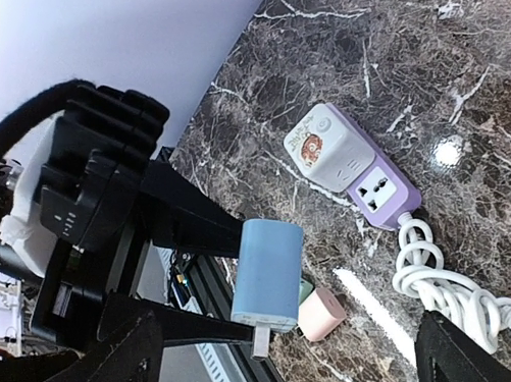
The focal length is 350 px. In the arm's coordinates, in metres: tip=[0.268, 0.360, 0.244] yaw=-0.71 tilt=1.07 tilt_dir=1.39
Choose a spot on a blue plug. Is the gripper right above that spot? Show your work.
Blue plug: pixel (265, 303)
Going straight down, the gripper lands at: (467, 300)
Offset right in the image ≈ -0.028 m
Offset up in the image ≈ 0.009 m
Image right, in the arm's axes = (cos(yaw), sin(yaw)) = (cos(-0.71), sin(-0.71)) = (0.758, -0.652)
Image up, in the arm's axes = (-sin(yaw), cos(yaw)) = (0.652, 0.758)
Move = offset right * image right + offset up * image up = -0.028 * (0.758, -0.652) + 0.009 * (0.652, 0.758) = (-0.015, 0.025) m
Target = tip + move = (0.268, 0.360) + (-0.015, 0.025) = (0.253, 0.385) m
Length of the move = sqrt((-0.015)^2 + 0.025^2) = 0.029 m
Lined up (within 0.02 m)? 0.029 >= 0.02, so no
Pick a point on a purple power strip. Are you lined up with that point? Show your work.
Purple power strip: pixel (406, 200)
Going straight down, the gripper lands at: (467, 300)
Offset right in the image ≈ -0.048 m
Offset up in the image ≈ 0.093 m
Image right, in the arm's axes = (cos(yaw), sin(yaw)) = (cos(-0.71), sin(-0.71)) = (0.758, -0.652)
Image up, in the arm's axes = (-sin(yaw), cos(yaw)) = (0.652, 0.758)
Move = offset right * image right + offset up * image up = -0.048 * (0.758, -0.652) + 0.093 * (0.652, 0.758) = (0.024, 0.102) m
Target = tip + move = (0.268, 0.360) + (0.024, 0.102) = (0.292, 0.462) m
Length of the move = sqrt(0.024^2 + 0.102^2) = 0.105 m
Lined up (within 0.02 m)? 0.105 >= 0.02, so no
